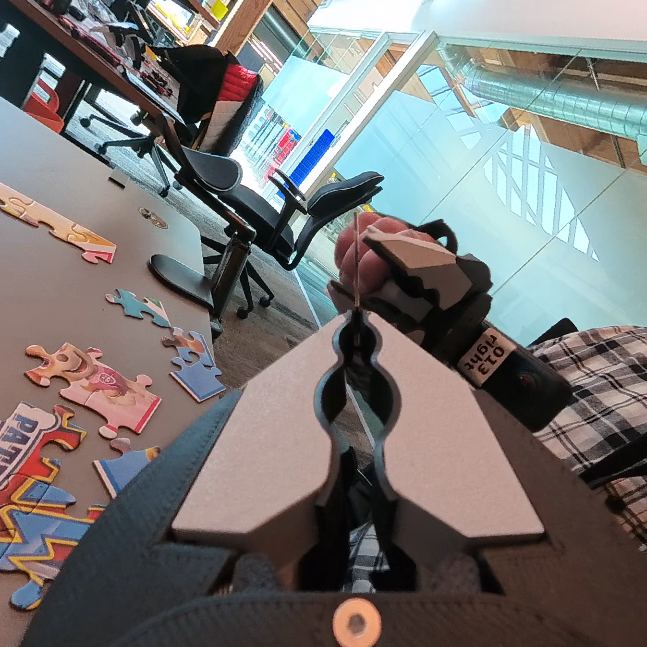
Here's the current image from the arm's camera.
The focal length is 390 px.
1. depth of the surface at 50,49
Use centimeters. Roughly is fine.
It's roughly 128 centimeters from the lens.
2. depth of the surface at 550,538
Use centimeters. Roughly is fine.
It's roughly 6 centimeters from the lens.
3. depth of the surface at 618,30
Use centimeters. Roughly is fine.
It's roughly 211 centimeters from the lens.
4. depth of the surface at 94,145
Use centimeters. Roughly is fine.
It's roughly 264 centimeters from the lens.
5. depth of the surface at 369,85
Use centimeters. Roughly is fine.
It's roughly 486 centimeters from the lens.
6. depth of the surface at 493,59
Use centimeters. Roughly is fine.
It's roughly 376 centimeters from the lens.
